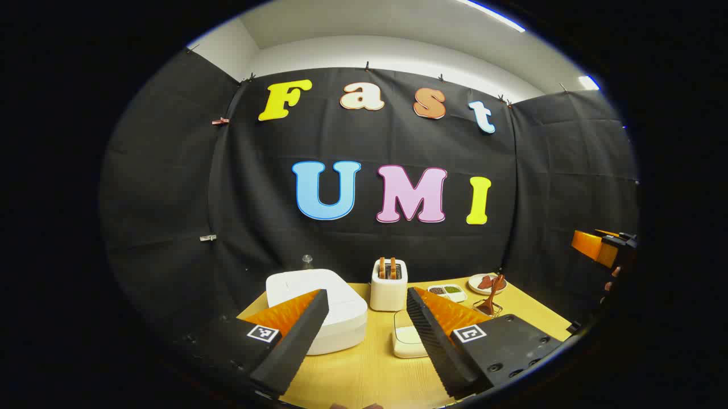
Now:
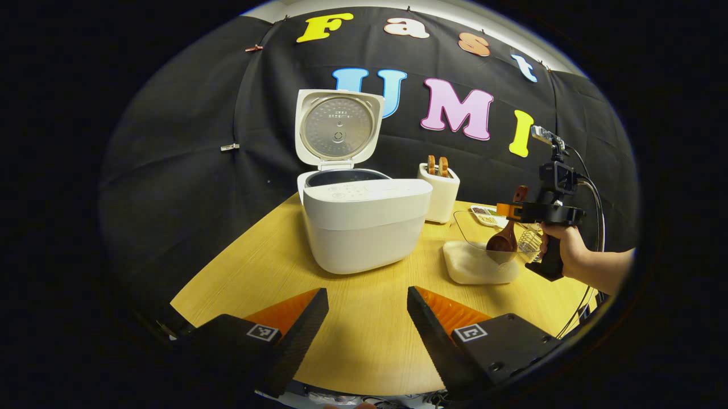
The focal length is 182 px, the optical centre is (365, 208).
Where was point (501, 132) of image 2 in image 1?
[457, 208]
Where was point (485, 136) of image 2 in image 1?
[440, 217]
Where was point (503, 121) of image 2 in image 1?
[458, 196]
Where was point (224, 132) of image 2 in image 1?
[201, 220]
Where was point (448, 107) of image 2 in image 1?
[402, 196]
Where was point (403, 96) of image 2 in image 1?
[358, 190]
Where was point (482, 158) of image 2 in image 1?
[438, 238]
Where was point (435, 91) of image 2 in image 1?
[388, 180]
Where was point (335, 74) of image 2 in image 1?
[295, 168]
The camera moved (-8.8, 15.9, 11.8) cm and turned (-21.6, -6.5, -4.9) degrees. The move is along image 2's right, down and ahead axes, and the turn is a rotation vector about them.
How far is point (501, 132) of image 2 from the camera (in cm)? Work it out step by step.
Match in image 1: (457, 208)
Lens distortion: too large to triangulate
Depth by eye ≈ 62.8 cm
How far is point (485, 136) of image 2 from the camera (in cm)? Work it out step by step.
Match in image 1: (440, 217)
Lens distortion: too large to triangulate
Depth by eye ≈ 65.7 cm
